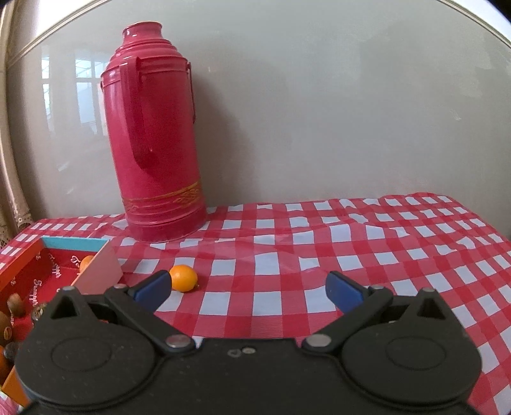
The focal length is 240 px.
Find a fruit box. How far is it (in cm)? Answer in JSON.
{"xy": [47, 265], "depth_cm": 28.5}
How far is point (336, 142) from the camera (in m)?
0.441
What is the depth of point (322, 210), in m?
0.430
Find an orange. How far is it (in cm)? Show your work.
Pixel: (183, 275)
Endpoints: (181, 264), (186, 292)
Size in the image = sqrt((186 - 181)^2 + (292 - 264)^2) = 28 px
True size ≈ 3.2 cm
Distance = focal length * true size / size in the image = 240 * 3.2 / 28 = 27.4 cm
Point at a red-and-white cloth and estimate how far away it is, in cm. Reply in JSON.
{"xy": [261, 260], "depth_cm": 30.6}
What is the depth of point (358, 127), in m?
0.425
